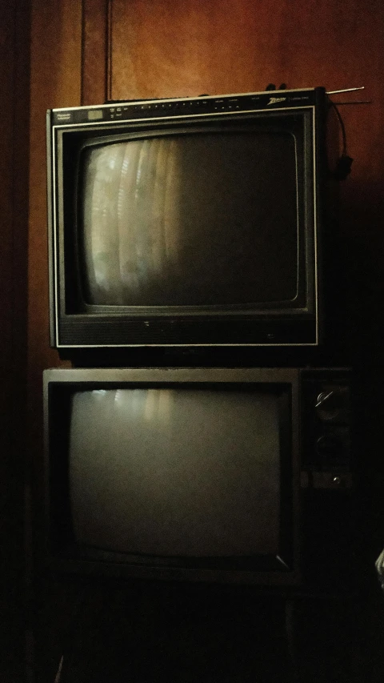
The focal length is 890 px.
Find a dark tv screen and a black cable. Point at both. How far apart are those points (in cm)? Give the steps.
Dark tv screen: pixel (191, 219), depth ≈ 155.3 cm
Black cable: pixel (345, 156), depth ≈ 167.6 cm
Gap in the image plane ≈ 31.8 cm
Depth gap = 167.6 − 155.3 = 12.3 cm
Straight-line distance = √(gap in the image plane² + depth gap²) = √(31.8² + 12.3²) = 34.1 cm
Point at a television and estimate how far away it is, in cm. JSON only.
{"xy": [198, 473], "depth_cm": 150.0}
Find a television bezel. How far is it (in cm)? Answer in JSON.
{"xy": [170, 316], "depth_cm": 154.6}
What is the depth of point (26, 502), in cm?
194.0
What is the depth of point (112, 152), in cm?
159.3
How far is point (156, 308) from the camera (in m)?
1.565
